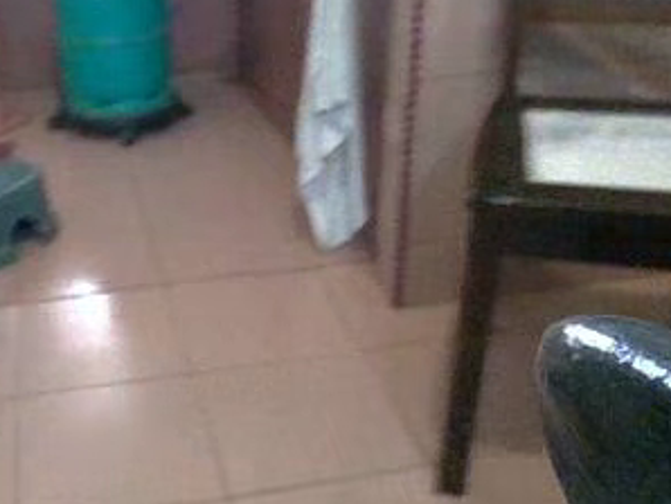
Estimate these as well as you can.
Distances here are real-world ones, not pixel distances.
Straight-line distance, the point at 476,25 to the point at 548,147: 0.3 meters.
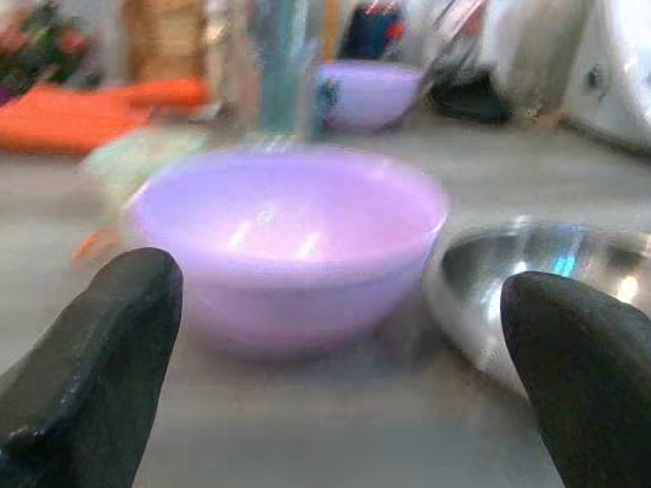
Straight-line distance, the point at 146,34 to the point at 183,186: 0.5 meters.
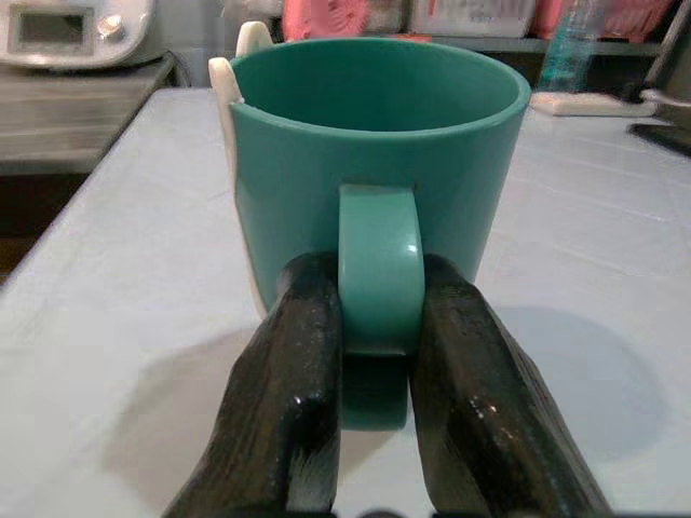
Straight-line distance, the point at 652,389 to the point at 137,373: 0.2 meters.
